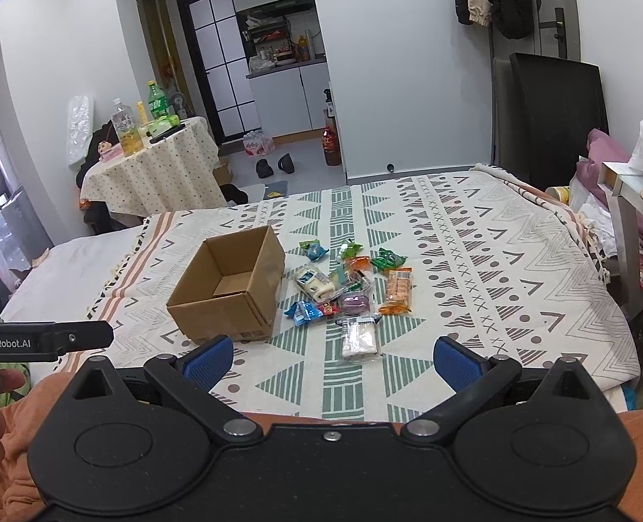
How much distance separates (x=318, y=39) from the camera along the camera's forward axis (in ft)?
8.412

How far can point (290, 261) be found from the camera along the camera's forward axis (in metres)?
0.650

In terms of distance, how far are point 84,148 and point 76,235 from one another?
525 mm

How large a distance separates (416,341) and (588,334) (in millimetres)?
274

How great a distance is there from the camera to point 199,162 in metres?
1.106

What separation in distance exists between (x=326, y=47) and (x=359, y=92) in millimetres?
309

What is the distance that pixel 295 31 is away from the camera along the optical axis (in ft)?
8.358

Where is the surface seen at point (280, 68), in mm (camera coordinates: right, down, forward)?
(-382, -1727, 2408)

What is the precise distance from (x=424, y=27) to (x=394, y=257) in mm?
1427

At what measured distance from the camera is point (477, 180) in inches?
28.39

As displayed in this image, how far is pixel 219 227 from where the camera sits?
0.849m

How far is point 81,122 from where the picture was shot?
4.481ft

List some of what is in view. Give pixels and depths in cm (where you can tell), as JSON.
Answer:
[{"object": "white packet", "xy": [359, 338], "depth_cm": 42.3}, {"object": "side shelf", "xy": [628, 221]}, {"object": "orange pack", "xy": [398, 288], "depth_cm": 48.8}]

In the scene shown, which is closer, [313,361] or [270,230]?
[313,361]

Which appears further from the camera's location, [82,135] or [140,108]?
[82,135]

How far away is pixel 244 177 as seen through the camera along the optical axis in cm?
236.4

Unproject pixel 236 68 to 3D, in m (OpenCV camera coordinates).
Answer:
(-0.930, -2.064, 2.809)

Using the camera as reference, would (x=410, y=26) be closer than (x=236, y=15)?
Yes
